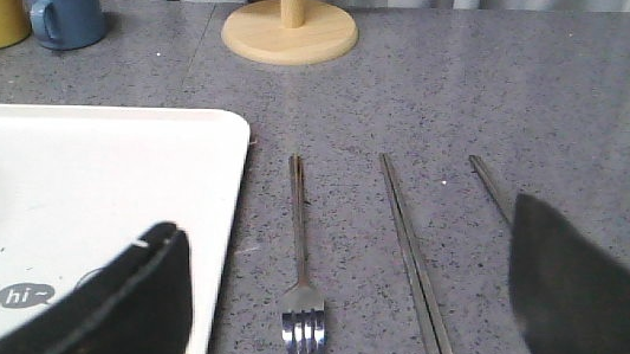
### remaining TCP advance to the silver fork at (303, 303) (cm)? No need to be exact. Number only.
18

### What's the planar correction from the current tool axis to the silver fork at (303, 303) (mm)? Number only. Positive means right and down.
[-28, 163]

